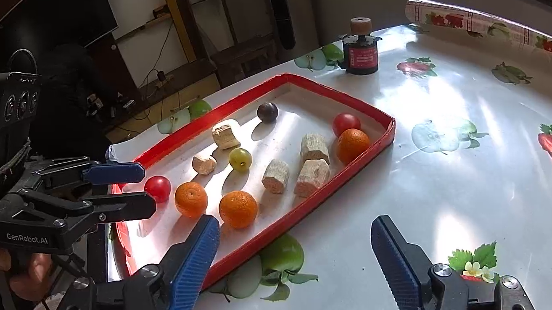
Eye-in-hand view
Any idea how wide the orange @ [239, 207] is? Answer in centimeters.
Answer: About 3.4cm, judging by the image.
